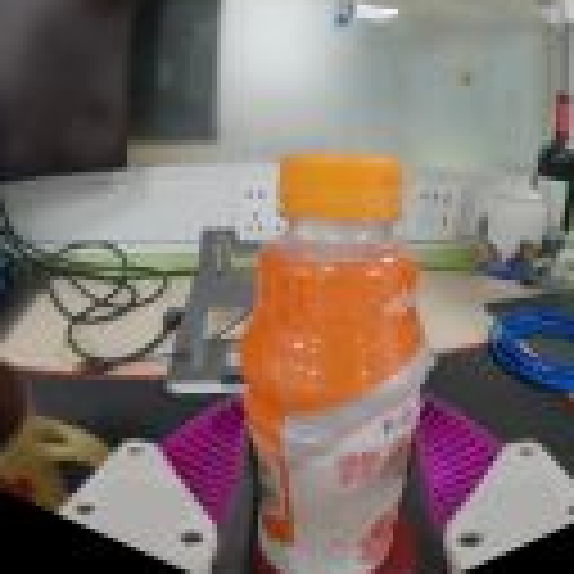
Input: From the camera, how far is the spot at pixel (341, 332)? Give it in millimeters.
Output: Around 93 mm
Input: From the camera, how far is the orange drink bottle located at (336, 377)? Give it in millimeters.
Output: Around 92 mm
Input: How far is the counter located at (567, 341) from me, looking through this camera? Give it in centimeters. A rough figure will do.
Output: Around 35 cm
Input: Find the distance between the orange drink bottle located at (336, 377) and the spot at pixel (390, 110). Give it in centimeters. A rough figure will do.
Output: Around 49 cm
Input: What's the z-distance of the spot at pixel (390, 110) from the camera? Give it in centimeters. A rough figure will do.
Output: Around 49 cm
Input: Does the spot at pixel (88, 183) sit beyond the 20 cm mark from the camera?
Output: Yes
